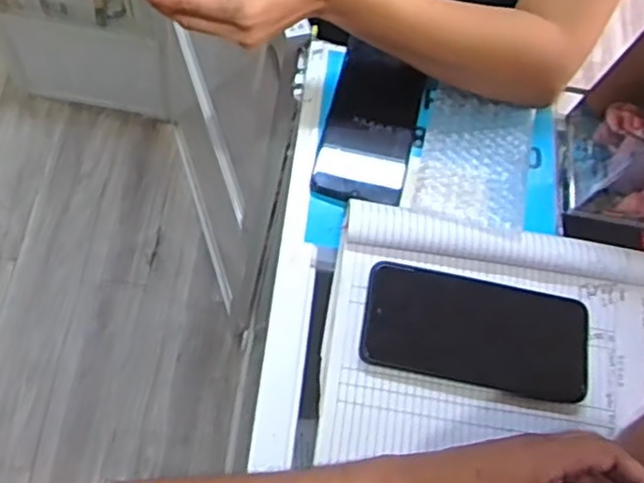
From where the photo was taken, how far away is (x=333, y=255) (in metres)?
0.52

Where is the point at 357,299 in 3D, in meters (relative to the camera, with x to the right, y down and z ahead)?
(0.026, 0.043, 0.505)

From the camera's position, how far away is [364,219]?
515 millimetres

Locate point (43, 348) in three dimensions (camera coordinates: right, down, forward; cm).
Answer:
(-58.5, 22.5, 139.9)

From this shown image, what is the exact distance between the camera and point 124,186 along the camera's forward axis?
161.6 centimetres

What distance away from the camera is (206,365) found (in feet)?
4.96

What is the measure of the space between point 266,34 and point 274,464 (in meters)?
0.30

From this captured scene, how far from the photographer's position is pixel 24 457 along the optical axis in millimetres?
1307

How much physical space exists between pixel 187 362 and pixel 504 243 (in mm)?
1126

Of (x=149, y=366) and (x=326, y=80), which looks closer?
(x=326, y=80)

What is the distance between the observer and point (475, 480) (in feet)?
1.25

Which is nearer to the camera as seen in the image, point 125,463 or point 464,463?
point 464,463

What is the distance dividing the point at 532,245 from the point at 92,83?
135.5 centimetres

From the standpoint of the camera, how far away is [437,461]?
1.269 feet

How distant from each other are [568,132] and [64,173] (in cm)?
131.3

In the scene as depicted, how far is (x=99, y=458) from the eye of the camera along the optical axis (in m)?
1.34

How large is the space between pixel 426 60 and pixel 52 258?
123.1cm

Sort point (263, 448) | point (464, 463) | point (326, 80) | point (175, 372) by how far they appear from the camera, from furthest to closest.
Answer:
point (175, 372) → point (326, 80) → point (263, 448) → point (464, 463)

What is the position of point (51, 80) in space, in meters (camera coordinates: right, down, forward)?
(-0.646, -0.385, 1.587)

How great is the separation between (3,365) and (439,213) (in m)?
1.17

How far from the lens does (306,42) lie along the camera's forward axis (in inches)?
23.53

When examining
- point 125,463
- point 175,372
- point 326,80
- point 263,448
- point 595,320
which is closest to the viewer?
point 263,448

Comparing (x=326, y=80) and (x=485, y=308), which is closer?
(x=485, y=308)
